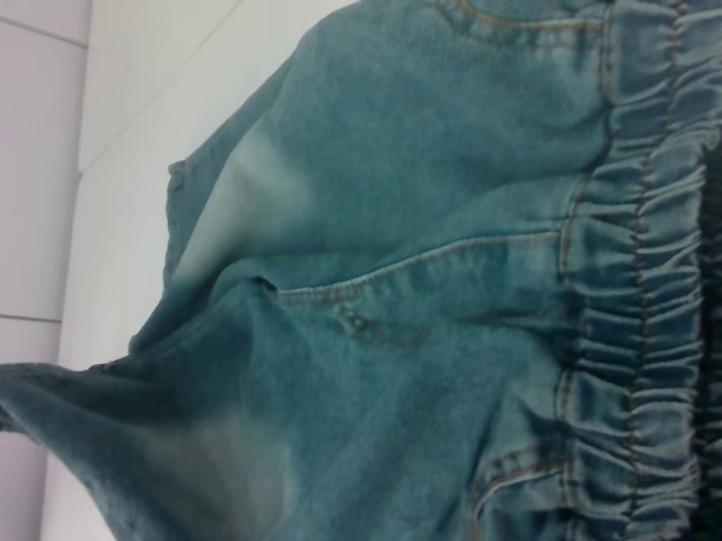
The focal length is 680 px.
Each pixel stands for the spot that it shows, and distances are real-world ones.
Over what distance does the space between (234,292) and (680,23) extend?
285 mm

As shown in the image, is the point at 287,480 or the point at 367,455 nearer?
the point at 367,455

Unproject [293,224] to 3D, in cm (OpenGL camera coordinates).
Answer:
(-4.3, 2.8, -39.6)

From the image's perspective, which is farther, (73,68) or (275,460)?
(73,68)

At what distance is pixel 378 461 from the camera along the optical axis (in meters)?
0.307

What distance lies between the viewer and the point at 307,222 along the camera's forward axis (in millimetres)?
385

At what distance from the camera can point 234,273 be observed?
0.414 meters

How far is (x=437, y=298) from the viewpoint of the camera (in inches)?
11.37

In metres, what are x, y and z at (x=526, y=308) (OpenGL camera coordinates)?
(0.059, -0.013, -0.255)

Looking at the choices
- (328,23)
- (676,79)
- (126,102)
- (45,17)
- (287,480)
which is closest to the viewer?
(676,79)

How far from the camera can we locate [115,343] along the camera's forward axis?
0.685 m

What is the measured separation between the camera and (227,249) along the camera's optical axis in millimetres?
440

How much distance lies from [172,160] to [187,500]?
1.064 ft

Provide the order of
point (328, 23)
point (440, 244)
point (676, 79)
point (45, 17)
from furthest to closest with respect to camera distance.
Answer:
1. point (45, 17)
2. point (328, 23)
3. point (440, 244)
4. point (676, 79)

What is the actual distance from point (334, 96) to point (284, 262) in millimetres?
93

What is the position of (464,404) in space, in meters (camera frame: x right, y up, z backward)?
(0.038, -0.052, -0.272)

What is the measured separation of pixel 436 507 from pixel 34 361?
29.06 inches

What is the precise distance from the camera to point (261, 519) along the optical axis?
0.388 m

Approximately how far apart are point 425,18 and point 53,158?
0.773 meters

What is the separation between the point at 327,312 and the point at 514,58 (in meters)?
0.153

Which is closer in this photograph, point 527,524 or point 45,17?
point 527,524

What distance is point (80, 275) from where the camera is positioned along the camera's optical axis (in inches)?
32.87

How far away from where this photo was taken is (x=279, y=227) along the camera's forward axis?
16.00 inches
